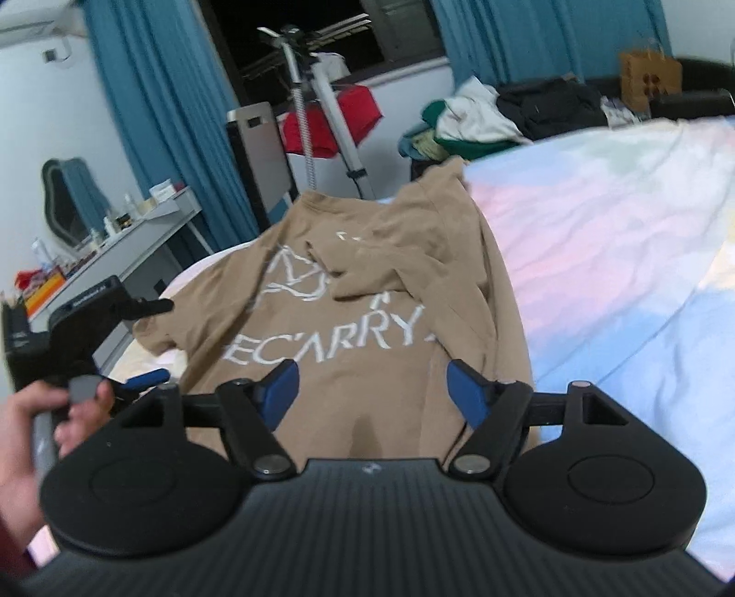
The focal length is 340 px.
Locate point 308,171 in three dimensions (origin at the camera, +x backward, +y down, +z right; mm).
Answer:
(-1084, -393, -219)

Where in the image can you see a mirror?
(67, 202)

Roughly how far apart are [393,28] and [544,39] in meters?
0.730

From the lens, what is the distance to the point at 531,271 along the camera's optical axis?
30.0 centimetres

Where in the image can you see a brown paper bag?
(650, 78)

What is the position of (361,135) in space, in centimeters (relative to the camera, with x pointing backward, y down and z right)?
(-118.8, -57.2, -4.7)

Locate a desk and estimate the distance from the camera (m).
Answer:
(120,244), 1.149 m

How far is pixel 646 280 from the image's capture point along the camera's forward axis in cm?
23.2

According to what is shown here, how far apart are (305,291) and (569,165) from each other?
0.419 m

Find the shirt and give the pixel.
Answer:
(368, 322)

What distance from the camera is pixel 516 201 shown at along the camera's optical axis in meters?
0.402

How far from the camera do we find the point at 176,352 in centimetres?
40.1

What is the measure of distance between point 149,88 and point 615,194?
2.151 m

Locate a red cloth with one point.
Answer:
[349,117]

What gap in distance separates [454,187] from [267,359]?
0.287 m

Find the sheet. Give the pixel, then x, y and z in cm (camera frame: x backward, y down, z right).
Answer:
(620, 257), at (-26.5, -3.0, 23.8)

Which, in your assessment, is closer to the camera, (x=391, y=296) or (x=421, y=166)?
(x=391, y=296)

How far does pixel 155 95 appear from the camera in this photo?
55.55 inches

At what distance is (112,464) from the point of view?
0.146ft

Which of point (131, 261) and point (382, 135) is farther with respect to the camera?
point (382, 135)

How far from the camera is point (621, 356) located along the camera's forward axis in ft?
0.628

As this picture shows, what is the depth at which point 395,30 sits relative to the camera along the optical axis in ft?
4.339
